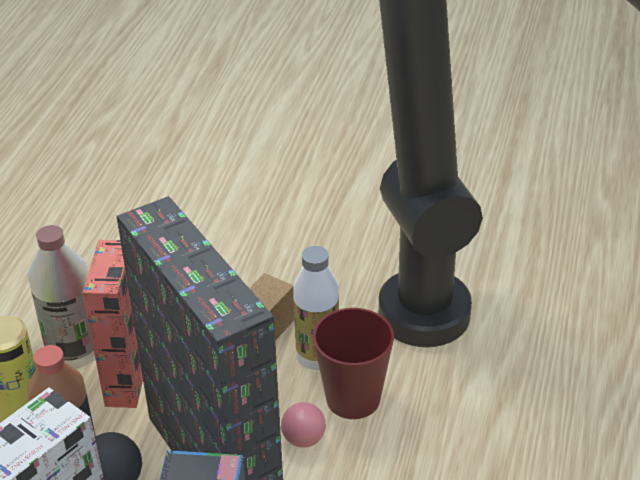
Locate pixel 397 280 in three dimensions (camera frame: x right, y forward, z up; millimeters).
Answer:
(96, 1494, -50)

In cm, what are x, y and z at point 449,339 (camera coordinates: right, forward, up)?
(15.6, 144.9, -12.0)

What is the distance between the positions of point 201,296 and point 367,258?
1.709 feet

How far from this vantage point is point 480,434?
4.423 feet

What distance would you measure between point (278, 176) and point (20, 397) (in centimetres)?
54.3

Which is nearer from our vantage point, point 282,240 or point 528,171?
point 282,240

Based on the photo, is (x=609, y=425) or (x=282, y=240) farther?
(x=282, y=240)

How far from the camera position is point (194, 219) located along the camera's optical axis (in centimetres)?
164.7

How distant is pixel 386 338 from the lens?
4.414ft

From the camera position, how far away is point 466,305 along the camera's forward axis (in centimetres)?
145.7

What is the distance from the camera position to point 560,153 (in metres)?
1.75

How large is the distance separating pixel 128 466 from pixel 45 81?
0.86 m

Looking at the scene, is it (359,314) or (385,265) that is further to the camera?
(385,265)

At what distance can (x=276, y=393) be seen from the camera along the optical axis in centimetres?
113.0

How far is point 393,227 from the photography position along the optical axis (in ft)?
5.34

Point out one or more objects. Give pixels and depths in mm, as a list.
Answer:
- bottle (61,297): 1361 mm
- can (14,365): 1299 mm

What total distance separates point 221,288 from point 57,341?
1.267ft

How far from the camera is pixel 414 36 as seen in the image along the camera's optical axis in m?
1.19
